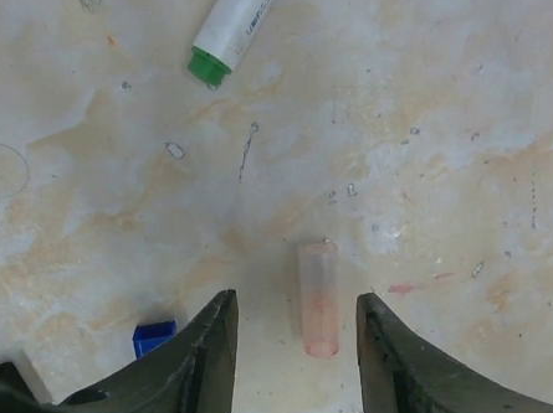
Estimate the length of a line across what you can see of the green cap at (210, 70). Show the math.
Physical size ≈ 1.0 cm
Opposite edges: (192, 57), (222, 79)
Apparent size = √((222 - 192)² + (79 - 57)²) = 37 px
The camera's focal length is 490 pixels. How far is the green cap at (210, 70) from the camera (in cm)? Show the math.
Distance from the camera = focal length · physical size / apparent size = 490 · 1.0 / 37 = 13.2 cm
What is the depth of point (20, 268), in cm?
15.1
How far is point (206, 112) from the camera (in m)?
0.148
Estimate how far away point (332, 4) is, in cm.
14.5
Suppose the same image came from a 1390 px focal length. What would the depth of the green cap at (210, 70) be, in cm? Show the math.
Distance from the camera = focal length · physical size / apparent size = 1390 · 1.0 / 37 = 37.6 cm
